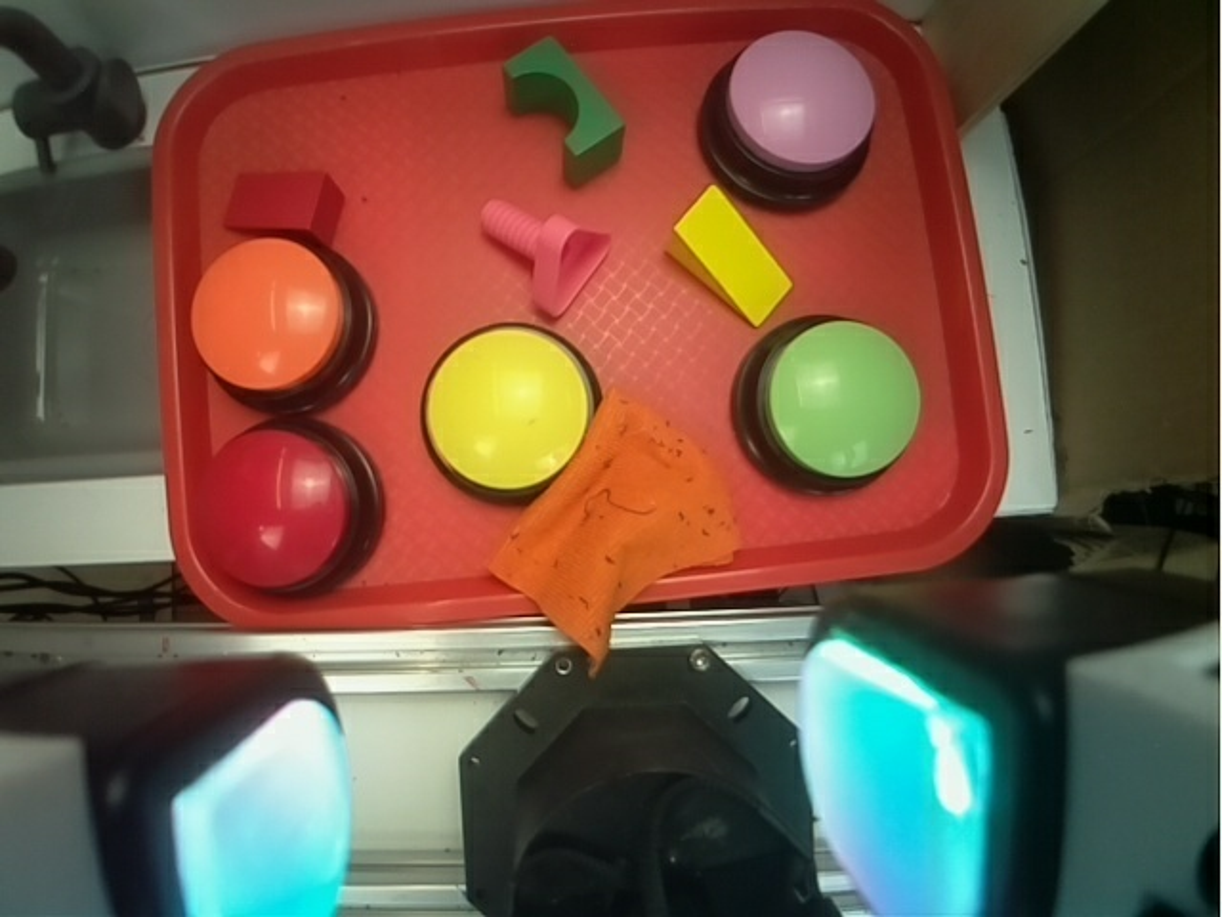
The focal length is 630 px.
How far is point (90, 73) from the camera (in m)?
0.28
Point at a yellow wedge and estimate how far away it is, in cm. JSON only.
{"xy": [730, 256], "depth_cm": 29.9}
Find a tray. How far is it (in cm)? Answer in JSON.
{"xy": [184, 342], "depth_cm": 30.1}
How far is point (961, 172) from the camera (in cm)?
30.7
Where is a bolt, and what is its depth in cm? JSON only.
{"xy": [548, 253], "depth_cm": 27.2}
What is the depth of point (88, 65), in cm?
28.5
